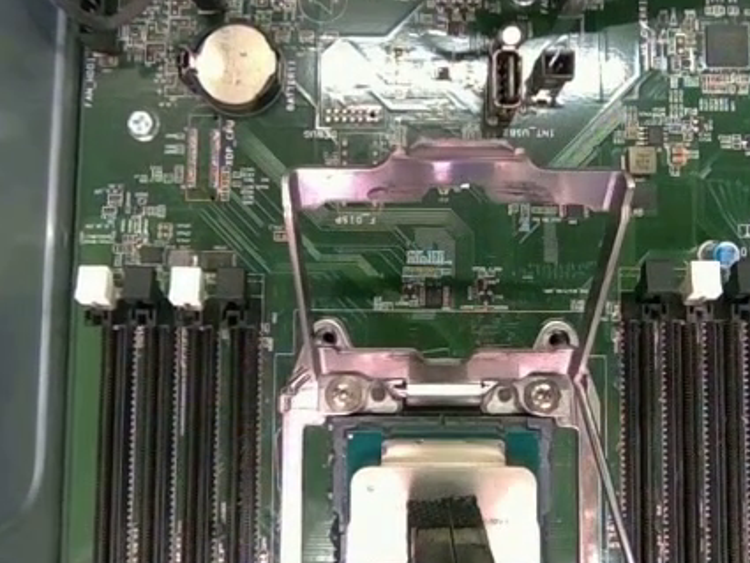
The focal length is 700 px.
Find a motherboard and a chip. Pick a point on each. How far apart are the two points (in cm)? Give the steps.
Motherboard: at (544, 322), depth ≈ 17.0 cm
Chip: at (724, 39), depth ≈ 17.6 cm
Gap across the image ≈ 8.5 cm
Depth gap = 17.6 − 17.0 = 0.6 cm
Total distance = √(gap across the image² + depth gap²) = √(8.5² + 0.6²) = 8.5 cm
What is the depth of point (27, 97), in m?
0.16
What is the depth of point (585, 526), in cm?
16.4
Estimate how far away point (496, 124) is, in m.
0.17
